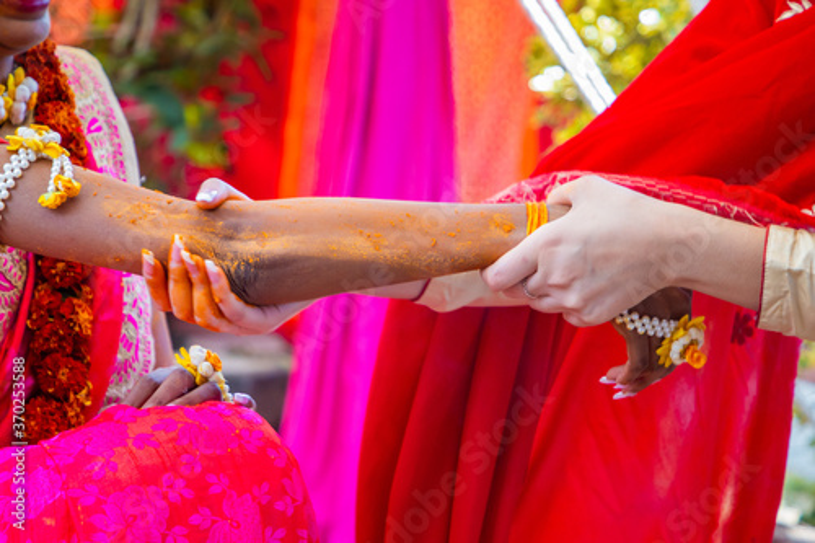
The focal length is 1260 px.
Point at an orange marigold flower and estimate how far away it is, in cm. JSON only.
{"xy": [61, 375], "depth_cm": 102.2}
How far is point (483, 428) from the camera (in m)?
1.110
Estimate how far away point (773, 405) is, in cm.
111.4
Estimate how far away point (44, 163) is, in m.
0.951
